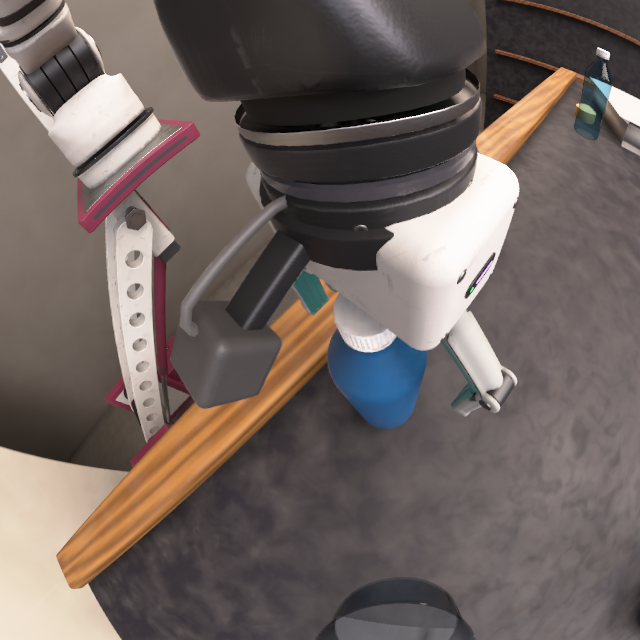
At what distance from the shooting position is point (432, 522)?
241mm

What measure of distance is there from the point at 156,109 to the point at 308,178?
1.229m

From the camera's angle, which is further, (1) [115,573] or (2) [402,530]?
(1) [115,573]

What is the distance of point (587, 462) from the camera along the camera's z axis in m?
0.209

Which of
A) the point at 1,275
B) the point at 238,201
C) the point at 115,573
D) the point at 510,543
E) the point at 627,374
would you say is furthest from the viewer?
the point at 238,201

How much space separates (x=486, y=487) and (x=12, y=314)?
5.168ft

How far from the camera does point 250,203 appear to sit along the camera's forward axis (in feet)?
4.545

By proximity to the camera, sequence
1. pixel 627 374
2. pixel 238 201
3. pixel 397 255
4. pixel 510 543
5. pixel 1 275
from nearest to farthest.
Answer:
pixel 397 255 → pixel 510 543 → pixel 627 374 → pixel 1 275 → pixel 238 201

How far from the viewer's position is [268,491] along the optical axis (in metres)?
0.299

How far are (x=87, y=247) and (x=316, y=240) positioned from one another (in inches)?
51.16

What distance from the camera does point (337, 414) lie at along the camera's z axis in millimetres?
324

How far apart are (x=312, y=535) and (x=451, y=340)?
285 millimetres

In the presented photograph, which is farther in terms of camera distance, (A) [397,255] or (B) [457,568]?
(B) [457,568]

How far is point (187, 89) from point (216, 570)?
139.2cm

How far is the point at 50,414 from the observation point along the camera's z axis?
3.570 ft

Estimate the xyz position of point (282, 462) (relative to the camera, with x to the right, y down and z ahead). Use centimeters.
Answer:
(-4.4, 16.7, 31.3)

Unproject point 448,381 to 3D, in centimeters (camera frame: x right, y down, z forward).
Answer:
(14.6, 7.0, 30.7)

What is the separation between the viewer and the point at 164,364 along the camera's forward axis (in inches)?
26.56

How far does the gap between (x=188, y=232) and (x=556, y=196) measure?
1.369 meters

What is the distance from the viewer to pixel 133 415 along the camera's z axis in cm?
134.6

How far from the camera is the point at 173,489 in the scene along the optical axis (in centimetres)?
29.0

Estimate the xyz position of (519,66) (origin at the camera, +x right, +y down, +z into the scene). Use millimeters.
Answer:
(1259, -1600, 1031)

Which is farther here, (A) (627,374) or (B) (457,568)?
(A) (627,374)
